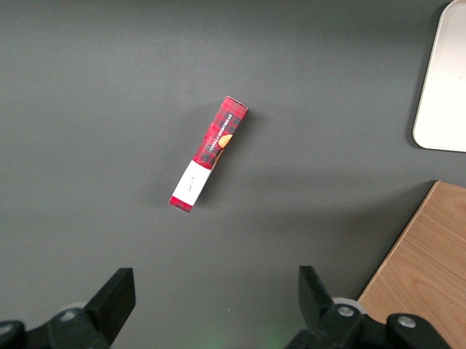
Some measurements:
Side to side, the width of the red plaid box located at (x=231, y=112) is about 1.5 inches.
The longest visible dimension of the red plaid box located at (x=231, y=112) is 8.6 inches.
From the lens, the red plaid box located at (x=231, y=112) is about 17.6 inches away.
